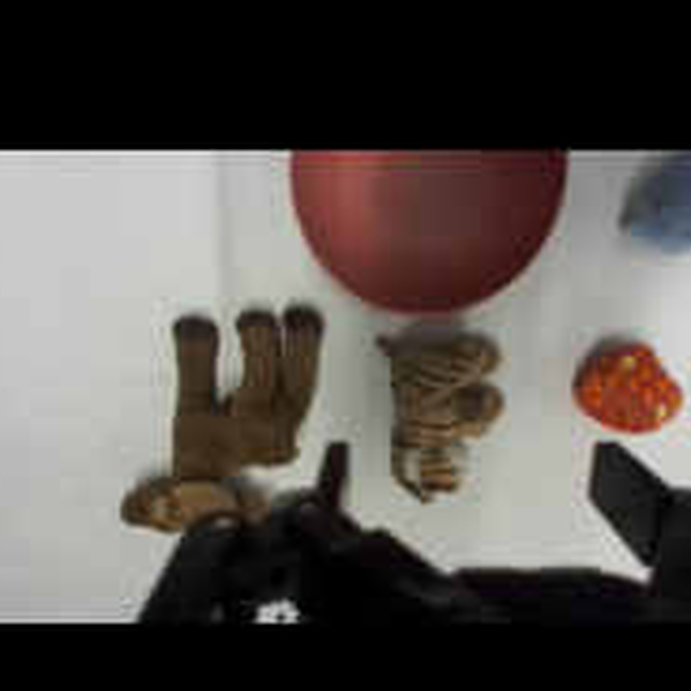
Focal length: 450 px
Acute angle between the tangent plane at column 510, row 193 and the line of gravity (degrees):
39°
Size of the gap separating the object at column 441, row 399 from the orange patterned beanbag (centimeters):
5.8 cm
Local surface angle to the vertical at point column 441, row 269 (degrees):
38°
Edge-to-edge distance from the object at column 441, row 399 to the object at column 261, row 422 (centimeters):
5.0 cm
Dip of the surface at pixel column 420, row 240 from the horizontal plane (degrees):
8°
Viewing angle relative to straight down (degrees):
15°
